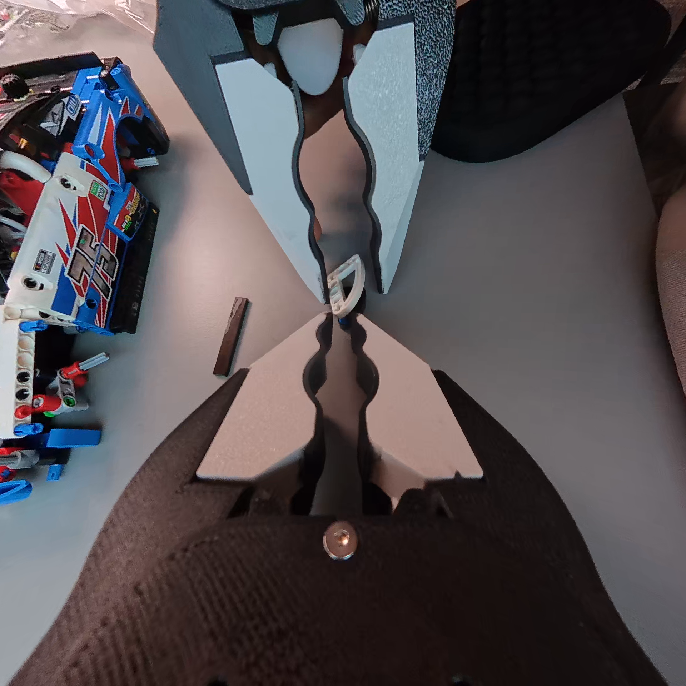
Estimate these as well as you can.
1. Checking: how far is the black flat strip seen at (x=230, y=337) from my camera right now?
The depth is 0.165 m.
2. For the log: distance between the black flat strip seen at (x=230, y=337) and the surface at (x=93, y=326)?
I get 0.078 m.
3. What's the z-distance of the surface at (x=546, y=50) from the camera?
About 0.185 m.
4. Depth-wise, which is further back, the surface at (x=66, y=636) or the surface at (x=93, y=326)?
I think the surface at (x=93, y=326).
5. Less than 0.3 m between the lens and the surface at (x=533, y=435)?
yes
